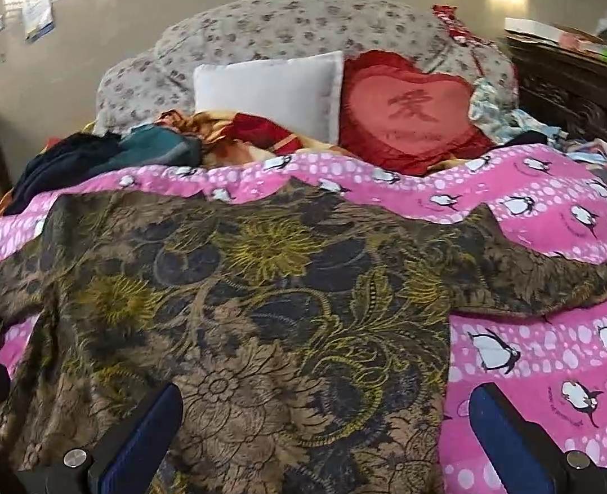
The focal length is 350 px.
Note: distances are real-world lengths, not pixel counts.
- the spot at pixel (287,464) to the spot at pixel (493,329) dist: 9.0 in
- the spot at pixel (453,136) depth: 28.9 in
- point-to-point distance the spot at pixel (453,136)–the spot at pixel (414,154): 4.2 in
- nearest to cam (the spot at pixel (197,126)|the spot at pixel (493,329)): the spot at pixel (493,329)
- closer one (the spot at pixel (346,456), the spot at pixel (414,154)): the spot at pixel (346,456)
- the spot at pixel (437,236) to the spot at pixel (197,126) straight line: 27.3 in
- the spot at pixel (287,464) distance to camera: 7.8 in
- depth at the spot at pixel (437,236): 12.8 in
